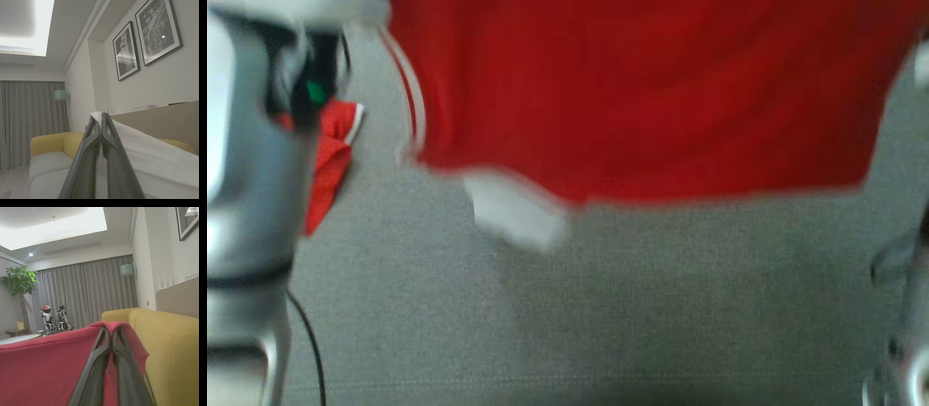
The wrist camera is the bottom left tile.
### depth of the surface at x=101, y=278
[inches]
That's 154.7 inches.

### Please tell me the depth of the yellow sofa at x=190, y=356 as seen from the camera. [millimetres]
432 millimetres from the camera.

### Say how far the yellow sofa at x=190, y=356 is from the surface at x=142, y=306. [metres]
The distance is about 2.530 metres.

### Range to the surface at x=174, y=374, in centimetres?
Estimated at 44.6 centimetres.

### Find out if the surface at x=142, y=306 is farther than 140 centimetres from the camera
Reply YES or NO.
YES.

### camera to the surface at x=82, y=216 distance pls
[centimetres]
Around 278.8 centimetres.

